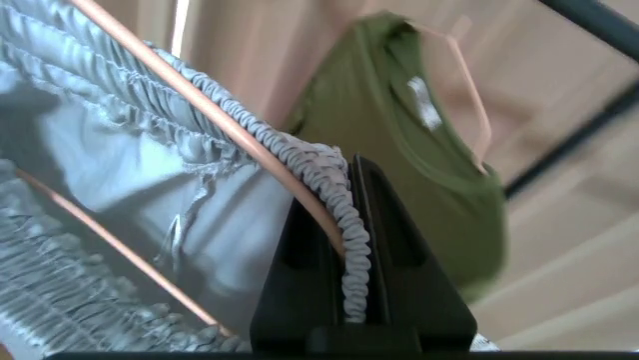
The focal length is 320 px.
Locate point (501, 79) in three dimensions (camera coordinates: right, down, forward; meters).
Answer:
(0.305, -0.171, 0.542)

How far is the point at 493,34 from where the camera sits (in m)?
0.495

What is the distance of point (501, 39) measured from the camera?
49.9cm

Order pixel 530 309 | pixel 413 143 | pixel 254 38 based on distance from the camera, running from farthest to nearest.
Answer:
pixel 530 309 > pixel 254 38 > pixel 413 143

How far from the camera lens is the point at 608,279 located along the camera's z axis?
0.750 meters

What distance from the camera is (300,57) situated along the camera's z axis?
1.900 feet

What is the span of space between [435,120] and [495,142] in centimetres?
36.0

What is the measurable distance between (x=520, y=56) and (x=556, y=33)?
51mm

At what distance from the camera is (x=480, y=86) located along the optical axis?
21.93 inches

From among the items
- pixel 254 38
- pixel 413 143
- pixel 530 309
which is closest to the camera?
pixel 413 143

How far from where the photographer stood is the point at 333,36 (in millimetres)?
555

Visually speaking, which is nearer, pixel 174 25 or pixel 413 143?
pixel 413 143

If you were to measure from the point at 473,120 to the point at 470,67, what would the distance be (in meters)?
0.108

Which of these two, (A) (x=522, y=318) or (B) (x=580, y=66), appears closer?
(B) (x=580, y=66)

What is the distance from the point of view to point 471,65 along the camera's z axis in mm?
535

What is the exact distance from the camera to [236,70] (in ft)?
2.030

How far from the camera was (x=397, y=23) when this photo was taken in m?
0.423

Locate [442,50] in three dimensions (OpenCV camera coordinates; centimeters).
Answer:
(20.1, -21.3, 52.7)

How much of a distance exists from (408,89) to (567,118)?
400 mm

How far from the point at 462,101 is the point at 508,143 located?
6.16 inches

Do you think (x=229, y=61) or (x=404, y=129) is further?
(x=229, y=61)

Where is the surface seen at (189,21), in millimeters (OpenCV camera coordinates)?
(-229, -284, 573)
